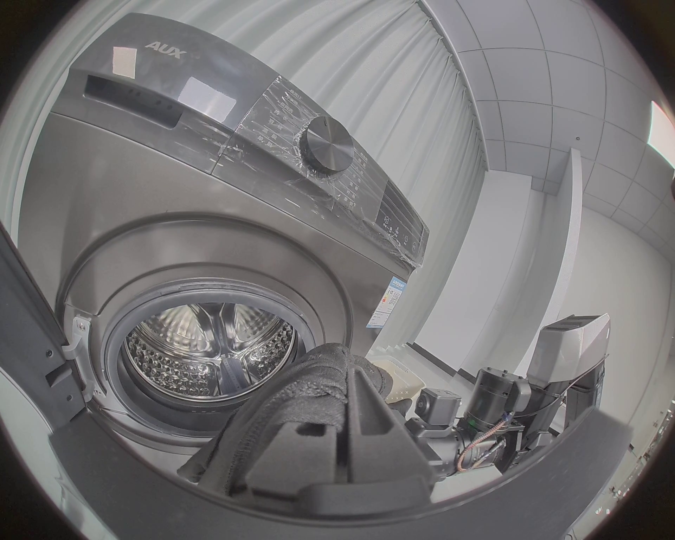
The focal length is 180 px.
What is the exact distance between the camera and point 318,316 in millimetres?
270

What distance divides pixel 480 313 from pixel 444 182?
1.629 meters

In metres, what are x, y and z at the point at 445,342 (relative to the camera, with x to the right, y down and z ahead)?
(1.380, 0.947, 2.024)

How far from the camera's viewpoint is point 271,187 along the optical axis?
156 mm

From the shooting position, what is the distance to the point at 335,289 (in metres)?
0.261

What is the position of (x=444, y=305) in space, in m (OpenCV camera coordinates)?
(1.404, 0.487, 2.160)

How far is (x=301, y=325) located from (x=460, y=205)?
2.201 meters

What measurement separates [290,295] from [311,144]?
0.564 ft

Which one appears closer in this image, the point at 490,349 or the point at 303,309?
the point at 303,309

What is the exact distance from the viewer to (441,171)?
1276 millimetres

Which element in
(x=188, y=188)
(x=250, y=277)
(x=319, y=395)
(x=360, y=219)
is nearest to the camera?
(x=319, y=395)

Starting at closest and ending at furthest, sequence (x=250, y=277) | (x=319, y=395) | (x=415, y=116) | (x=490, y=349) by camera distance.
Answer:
(x=319, y=395)
(x=250, y=277)
(x=415, y=116)
(x=490, y=349)

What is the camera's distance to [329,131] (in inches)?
6.11

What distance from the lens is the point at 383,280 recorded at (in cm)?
31.4

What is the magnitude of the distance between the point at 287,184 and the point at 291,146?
0.120 ft

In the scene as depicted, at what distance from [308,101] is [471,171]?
2444 mm

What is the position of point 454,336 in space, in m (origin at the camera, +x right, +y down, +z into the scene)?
(1.477, 0.868, 1.974)

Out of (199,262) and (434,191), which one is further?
(434,191)

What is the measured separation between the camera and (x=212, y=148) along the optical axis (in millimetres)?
113

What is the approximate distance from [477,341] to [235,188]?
107.63 inches

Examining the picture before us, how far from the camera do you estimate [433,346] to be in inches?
82.93

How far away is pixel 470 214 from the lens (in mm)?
2038

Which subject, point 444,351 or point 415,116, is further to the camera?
point 444,351
